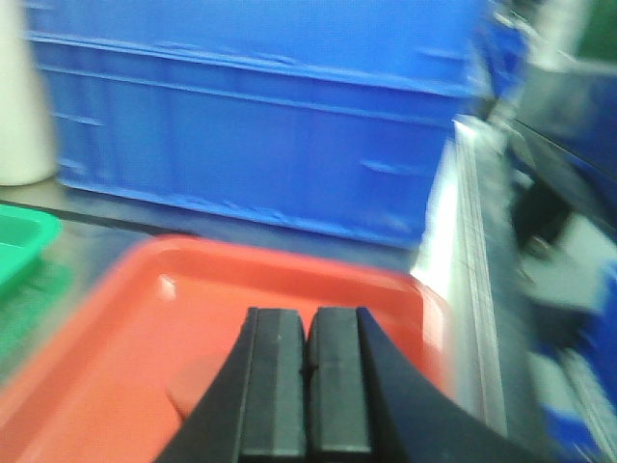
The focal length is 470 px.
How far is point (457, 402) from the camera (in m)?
0.322
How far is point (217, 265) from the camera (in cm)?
40.7
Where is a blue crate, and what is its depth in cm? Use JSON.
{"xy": [326, 153], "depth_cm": 44.5}
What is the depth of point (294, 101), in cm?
42.5
